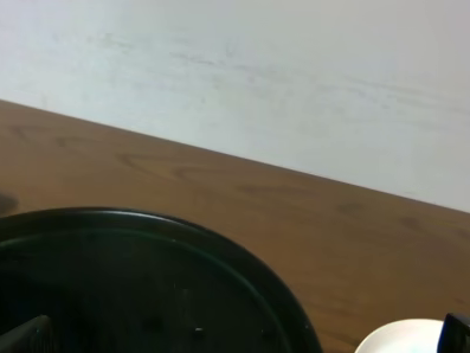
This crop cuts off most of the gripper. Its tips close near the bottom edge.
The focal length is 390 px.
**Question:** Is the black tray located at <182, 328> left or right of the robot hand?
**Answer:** left

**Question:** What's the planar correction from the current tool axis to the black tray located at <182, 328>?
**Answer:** left: 5.0 centimeters, down: 15.3 centimeters

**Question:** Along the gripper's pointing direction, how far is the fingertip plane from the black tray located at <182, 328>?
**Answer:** approx. 17.6 centimeters

